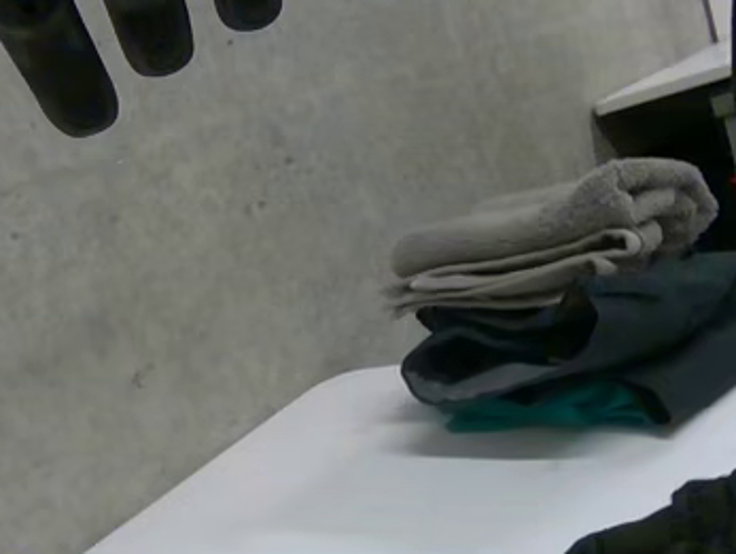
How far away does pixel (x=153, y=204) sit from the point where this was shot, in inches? 32.0
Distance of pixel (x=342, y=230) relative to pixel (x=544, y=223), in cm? 49.1
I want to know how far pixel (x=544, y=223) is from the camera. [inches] 21.9
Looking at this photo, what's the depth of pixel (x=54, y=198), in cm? 73.3
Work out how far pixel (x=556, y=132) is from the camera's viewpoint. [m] 1.536
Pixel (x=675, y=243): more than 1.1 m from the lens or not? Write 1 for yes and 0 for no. 0
